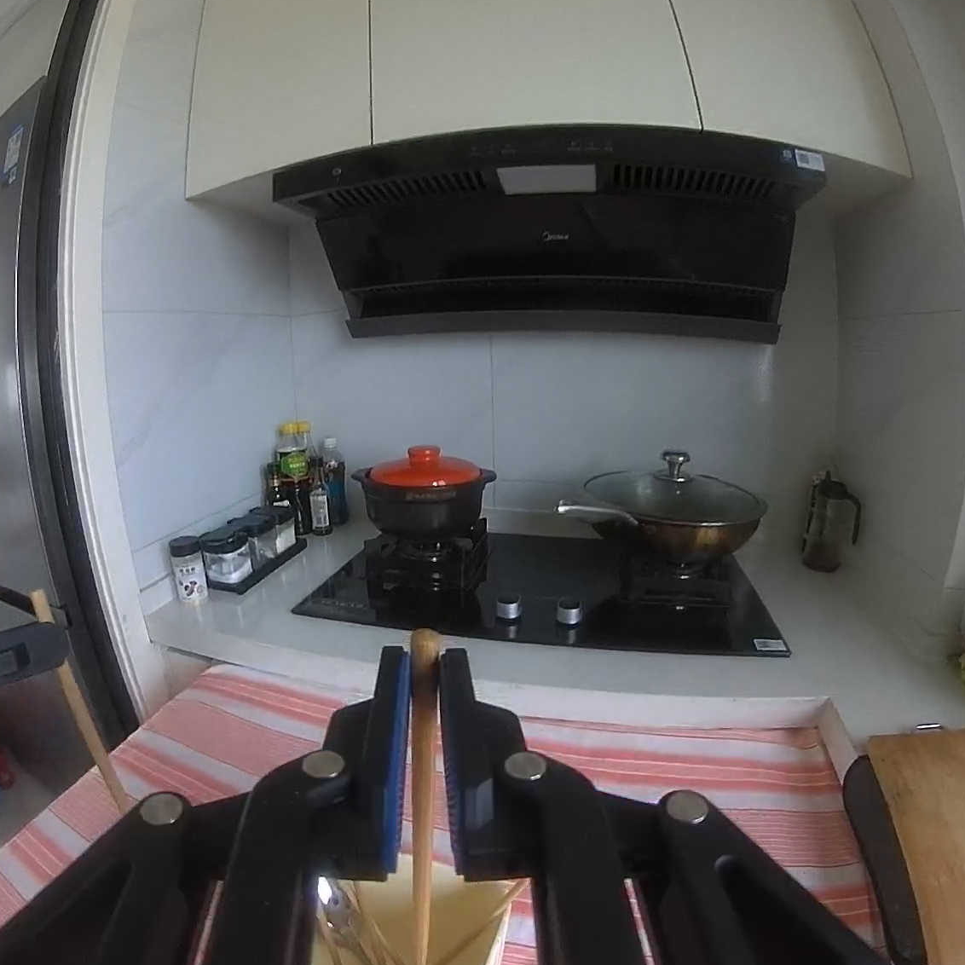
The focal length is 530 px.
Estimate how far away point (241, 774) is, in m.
0.531
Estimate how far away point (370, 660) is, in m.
0.676
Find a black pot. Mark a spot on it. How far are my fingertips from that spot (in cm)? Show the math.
Where the fingertips would meet: pixel (425, 666), depth ≈ 12.9 cm
Black pot: pixel (403, 511), depth ≈ 86.7 cm
Ahead = object depth − fingertip depth = 86.7 − 12.9 = 73.8 cm
Right of the fingertips ≈ -2.9 cm
Down from the fingertips ≈ -5.4 cm
Total distance = √(ahead² + right² + down²) = √(73.8² + (-2.9)² + (-5.4)²) = 74.1 cm
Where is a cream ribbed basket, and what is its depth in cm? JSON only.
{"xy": [389, 908], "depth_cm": 29.7}
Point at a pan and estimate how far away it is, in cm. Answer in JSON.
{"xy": [687, 519], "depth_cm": 66.6}
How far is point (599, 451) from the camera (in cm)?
106.2
